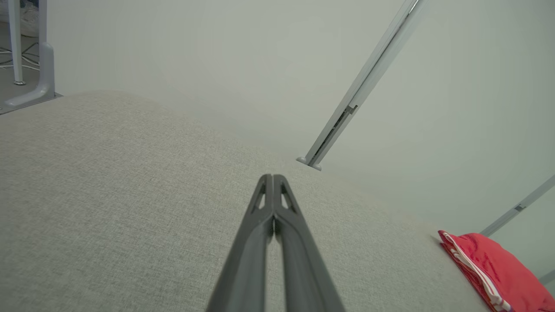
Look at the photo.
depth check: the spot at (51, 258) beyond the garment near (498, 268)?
No
